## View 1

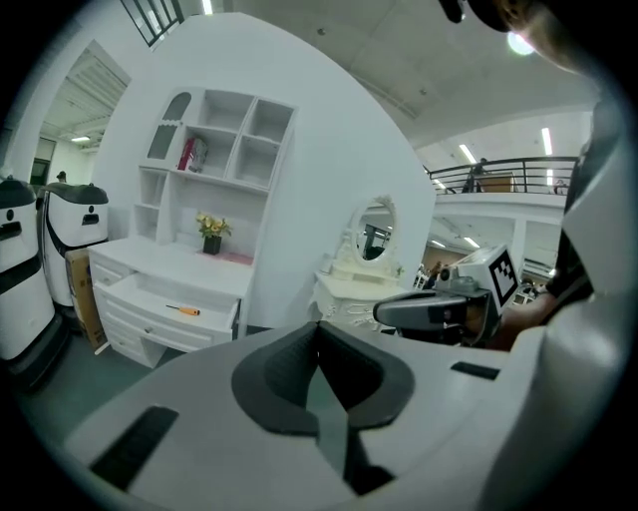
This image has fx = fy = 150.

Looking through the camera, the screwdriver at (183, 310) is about fifty-one centimetres away.
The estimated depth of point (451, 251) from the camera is five hundred four centimetres.
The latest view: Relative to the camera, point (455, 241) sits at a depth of four hundred fifty-two centimetres.
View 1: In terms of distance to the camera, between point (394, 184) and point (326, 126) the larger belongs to point (394, 184).
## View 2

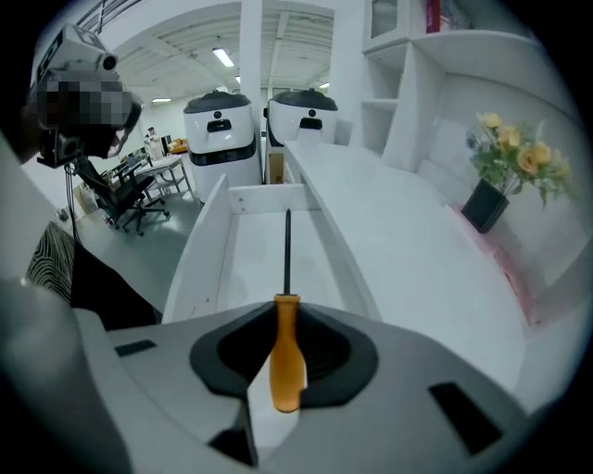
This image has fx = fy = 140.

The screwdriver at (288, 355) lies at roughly ten centimetres from the camera.
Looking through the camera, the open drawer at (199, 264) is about nineteen centimetres away.
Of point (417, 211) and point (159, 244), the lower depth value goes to point (417, 211).
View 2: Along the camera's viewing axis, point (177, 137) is three hundred ninety-four centimetres out.
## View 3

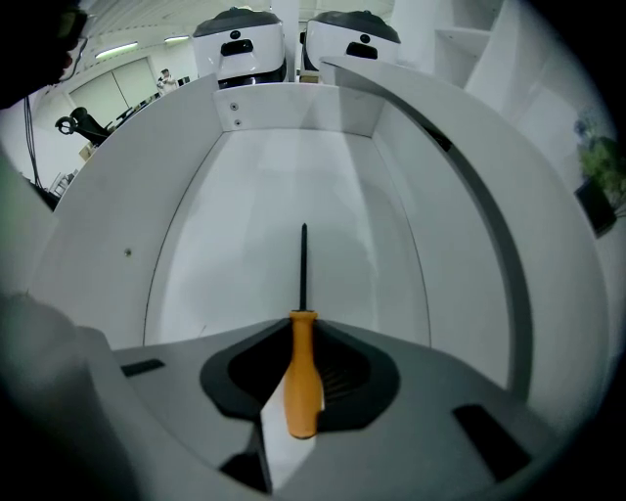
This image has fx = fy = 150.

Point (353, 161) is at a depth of twenty centimetres.
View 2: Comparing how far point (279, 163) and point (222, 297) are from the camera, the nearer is point (222, 297).
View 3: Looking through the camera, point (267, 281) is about thirteen centimetres away.
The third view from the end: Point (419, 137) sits three hundred fifty-one centimetres from the camera.
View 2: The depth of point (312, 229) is thirty-seven centimetres.
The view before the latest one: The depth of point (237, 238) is thirty-four centimetres.
